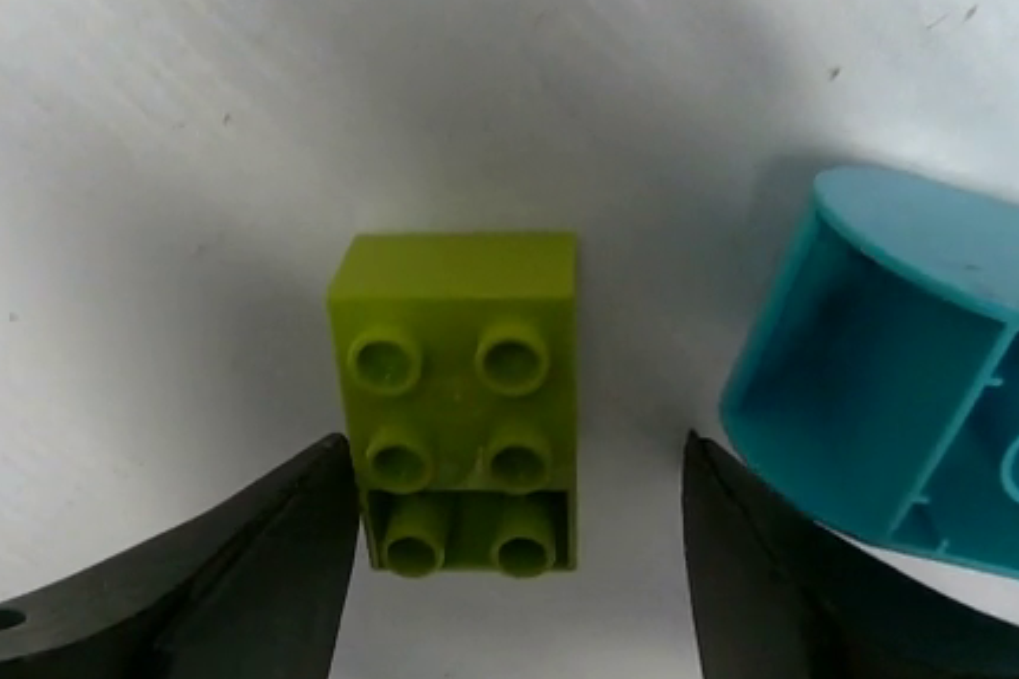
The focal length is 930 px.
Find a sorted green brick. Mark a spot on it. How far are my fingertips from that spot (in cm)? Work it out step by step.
Where the fingertips would meet: at (519, 458), depth ~ 14.9 cm
Sorted green brick: at (455, 341), depth ~ 12.0 cm
Forward = object depth - fingertip depth = 12.0 - 14.9 = -2.9 cm
Right of the fingertips ~ -0.7 cm
Down from the fingertips ~ -1.8 cm
Total distance = sqrt(forward**2 + right**2 + down**2) = sqrt((-2.9)**2 + (-0.7)**2 + (-1.8)**2) = 3.5 cm
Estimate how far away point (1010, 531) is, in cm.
10.5
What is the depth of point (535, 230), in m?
0.13
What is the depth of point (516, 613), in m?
0.17
